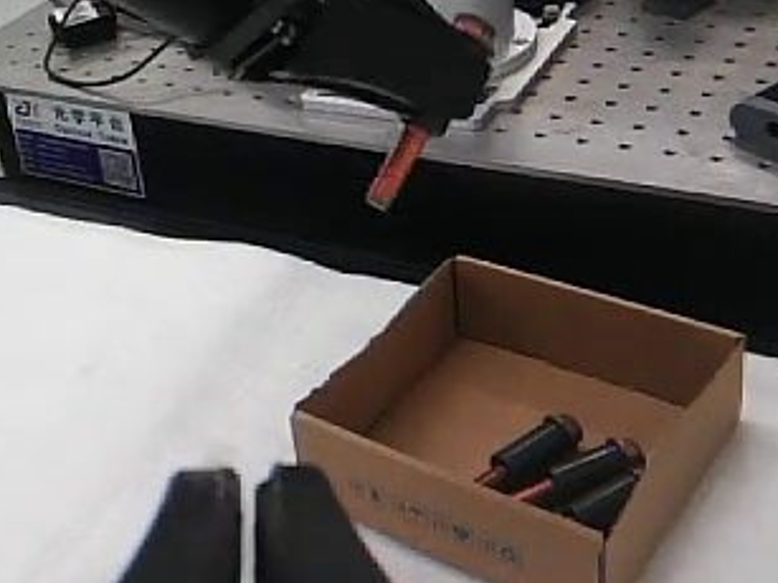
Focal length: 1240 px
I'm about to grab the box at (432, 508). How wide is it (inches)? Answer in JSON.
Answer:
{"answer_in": 6.2}
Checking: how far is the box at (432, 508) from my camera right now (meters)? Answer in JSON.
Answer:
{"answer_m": 0.514}
